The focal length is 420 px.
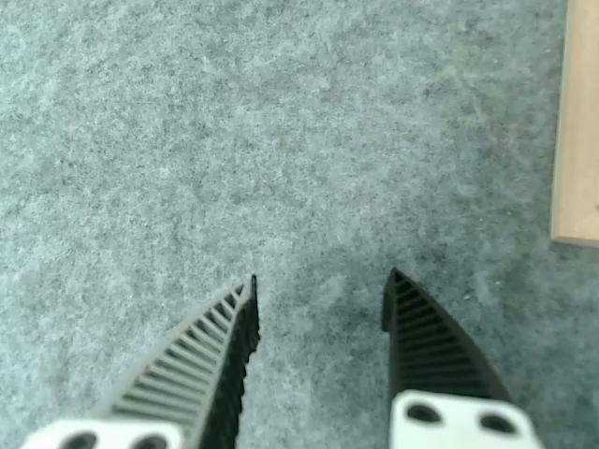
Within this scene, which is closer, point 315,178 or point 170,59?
point 315,178

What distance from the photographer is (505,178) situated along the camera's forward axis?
13.1cm

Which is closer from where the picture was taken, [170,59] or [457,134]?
[457,134]

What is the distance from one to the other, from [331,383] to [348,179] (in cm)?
6.6

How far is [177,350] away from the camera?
0.094 meters

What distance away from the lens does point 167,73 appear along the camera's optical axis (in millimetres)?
165

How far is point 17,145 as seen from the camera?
0.574 ft

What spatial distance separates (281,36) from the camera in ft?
0.520

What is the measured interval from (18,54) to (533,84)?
0.669 feet

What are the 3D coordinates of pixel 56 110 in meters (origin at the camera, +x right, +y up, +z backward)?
(-0.100, 0.048, -0.173)

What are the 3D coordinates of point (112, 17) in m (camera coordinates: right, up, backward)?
(-0.078, 0.087, -0.175)

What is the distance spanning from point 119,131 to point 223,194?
5.2 centimetres

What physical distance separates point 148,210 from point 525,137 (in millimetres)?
131

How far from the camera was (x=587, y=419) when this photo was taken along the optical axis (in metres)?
0.115

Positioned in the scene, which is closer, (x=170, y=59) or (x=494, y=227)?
(x=494, y=227)

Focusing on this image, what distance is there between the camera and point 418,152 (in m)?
0.139

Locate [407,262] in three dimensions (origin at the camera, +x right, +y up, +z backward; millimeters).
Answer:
(33, -10, -133)

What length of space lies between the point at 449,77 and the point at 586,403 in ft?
0.347

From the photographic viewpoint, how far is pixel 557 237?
123 mm

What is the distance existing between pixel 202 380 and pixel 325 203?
0.242 feet

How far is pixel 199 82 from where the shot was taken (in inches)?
6.36

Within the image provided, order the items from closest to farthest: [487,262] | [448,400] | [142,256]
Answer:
[448,400]
[487,262]
[142,256]

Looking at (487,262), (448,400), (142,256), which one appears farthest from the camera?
(142,256)
